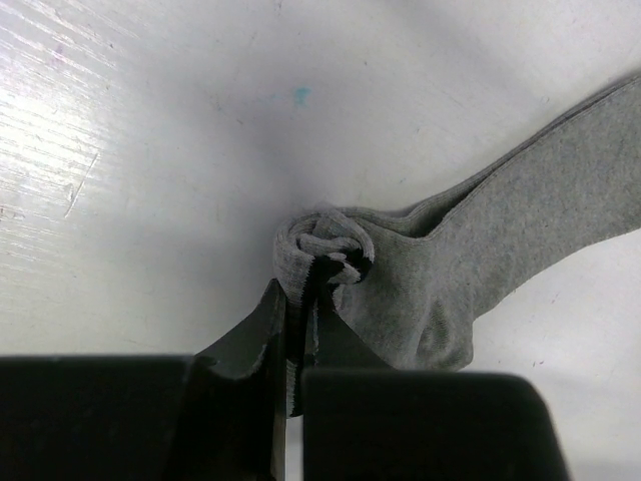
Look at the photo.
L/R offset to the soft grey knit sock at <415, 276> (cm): right: 4.9
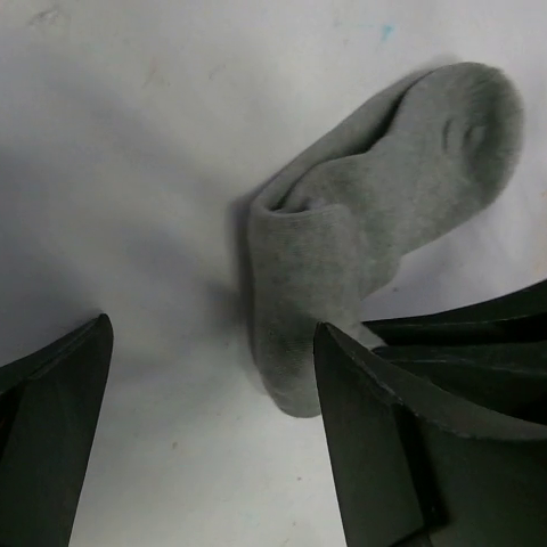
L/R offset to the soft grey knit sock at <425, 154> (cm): right: 9.4
